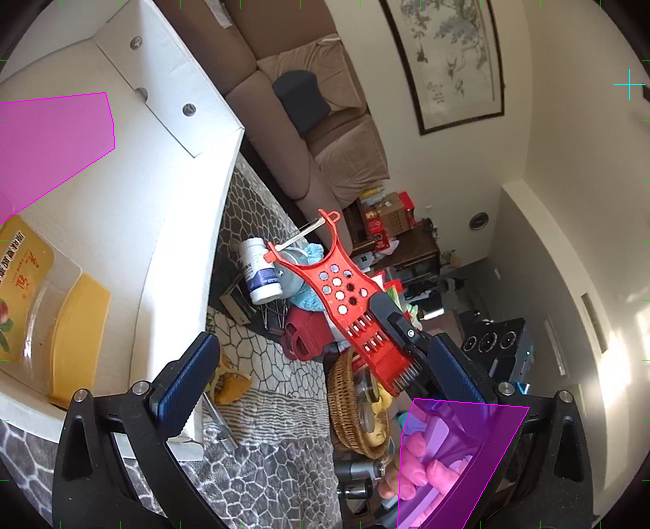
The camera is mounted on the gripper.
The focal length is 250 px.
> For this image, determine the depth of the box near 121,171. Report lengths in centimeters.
20.5
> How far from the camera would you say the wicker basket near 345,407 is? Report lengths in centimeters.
50.8
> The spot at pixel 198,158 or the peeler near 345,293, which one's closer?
peeler near 345,293
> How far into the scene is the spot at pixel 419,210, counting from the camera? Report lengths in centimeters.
264.3
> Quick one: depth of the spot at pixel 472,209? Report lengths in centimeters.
270.0
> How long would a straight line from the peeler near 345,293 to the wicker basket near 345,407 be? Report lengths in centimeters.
44.1
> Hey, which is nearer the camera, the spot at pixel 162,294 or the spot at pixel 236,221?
spot at pixel 162,294
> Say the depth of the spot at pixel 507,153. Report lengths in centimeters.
203.5
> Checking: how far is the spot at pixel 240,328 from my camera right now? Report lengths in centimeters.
35.6
